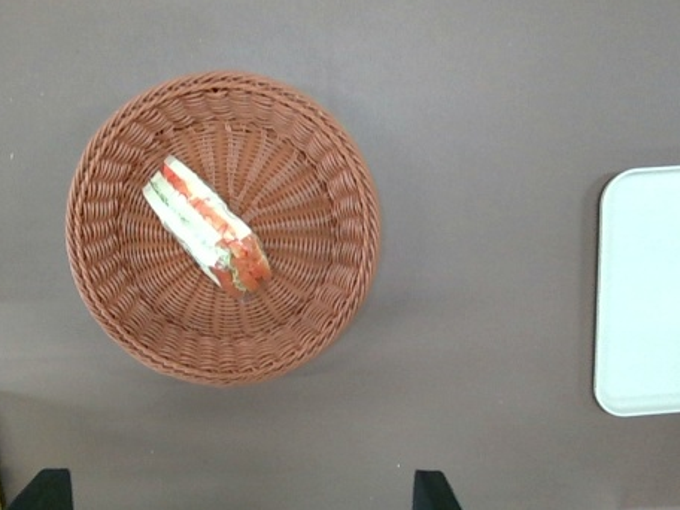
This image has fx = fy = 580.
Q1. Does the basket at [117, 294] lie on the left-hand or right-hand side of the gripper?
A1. left

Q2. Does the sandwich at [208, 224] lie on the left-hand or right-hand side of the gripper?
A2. left

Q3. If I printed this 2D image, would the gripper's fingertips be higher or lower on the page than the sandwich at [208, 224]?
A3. lower

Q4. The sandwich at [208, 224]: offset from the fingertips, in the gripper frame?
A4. left 55 mm / up 56 mm / forward 337 mm

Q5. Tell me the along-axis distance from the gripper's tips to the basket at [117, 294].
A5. about 412 mm

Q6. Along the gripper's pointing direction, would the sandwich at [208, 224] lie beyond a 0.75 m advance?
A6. no

